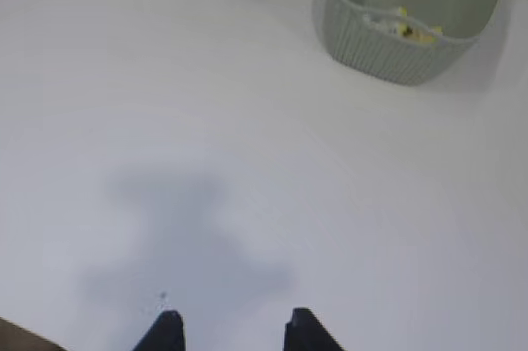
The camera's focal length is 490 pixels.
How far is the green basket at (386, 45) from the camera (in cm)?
47.4
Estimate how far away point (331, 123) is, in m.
0.495
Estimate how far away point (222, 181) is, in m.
0.465
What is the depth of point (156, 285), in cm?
42.7
